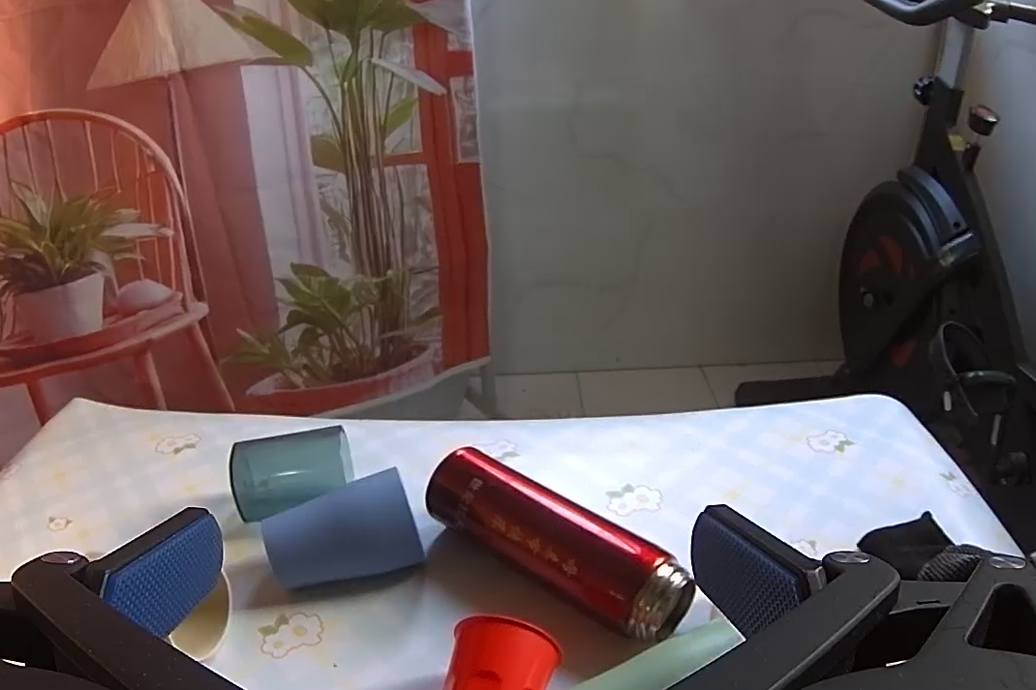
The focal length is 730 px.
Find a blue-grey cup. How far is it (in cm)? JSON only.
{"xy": [352, 533], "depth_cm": 46.9}
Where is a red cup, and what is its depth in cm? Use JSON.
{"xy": [502, 664], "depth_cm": 36.8}
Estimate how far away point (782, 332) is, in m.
1.649
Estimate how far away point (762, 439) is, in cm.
62.0
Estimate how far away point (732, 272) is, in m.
1.585
